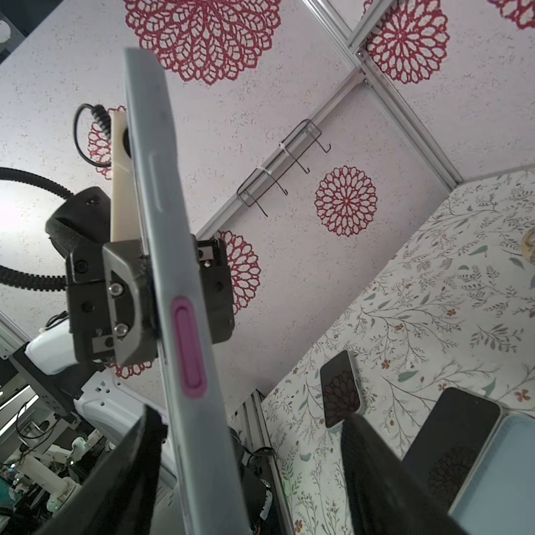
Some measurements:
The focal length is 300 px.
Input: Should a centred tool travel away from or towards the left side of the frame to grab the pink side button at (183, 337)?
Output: towards
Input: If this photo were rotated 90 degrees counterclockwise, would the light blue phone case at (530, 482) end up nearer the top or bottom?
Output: top
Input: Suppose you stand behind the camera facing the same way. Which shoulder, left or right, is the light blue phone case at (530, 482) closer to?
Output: right
